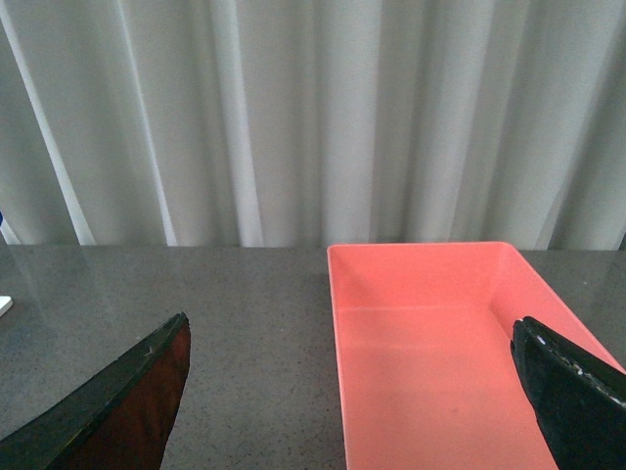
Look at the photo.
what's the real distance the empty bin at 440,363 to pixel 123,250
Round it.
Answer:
Looks like 23 inches.
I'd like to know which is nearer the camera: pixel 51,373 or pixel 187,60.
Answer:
Pixel 51,373.
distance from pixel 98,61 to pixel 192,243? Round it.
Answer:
It's about 13 inches.
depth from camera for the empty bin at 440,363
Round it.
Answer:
About 18 inches from the camera.
